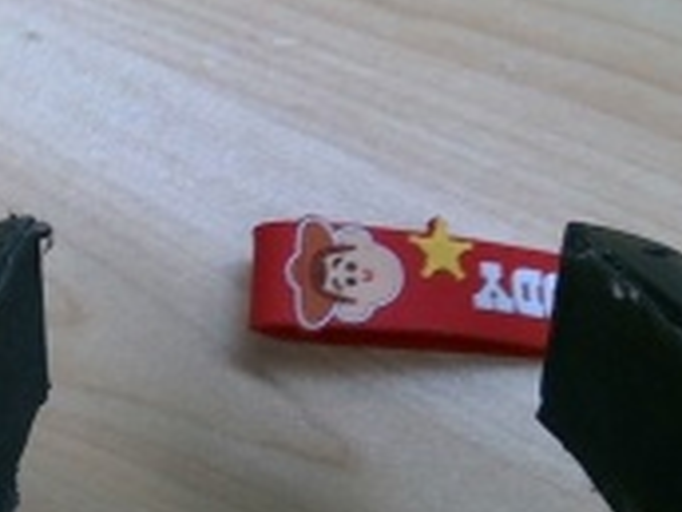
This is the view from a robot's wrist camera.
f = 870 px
- What's the depth of the surface at (192, 502) in this frame? Use centimetres. A rough figure will do.
- 13 centimeters.
- What's the camera depth reading for the red strap keychain at pixel (493, 295)? Use centimetres. A rough figure will do.
- 14 centimeters.
- Depth reading at the surface at (65, 291)? Use centimetres. A rough figure will do.
- 14 centimeters.
- how far away is the red strap keychain at pixel (493, 295) from the surface at (457, 33)
Use centimetres. A rough figure will do.
- 6 centimeters.
- What depth does the camera see the surface at (33, 236) at? Use centimetres. A rough figure will do.
- 9 centimeters.
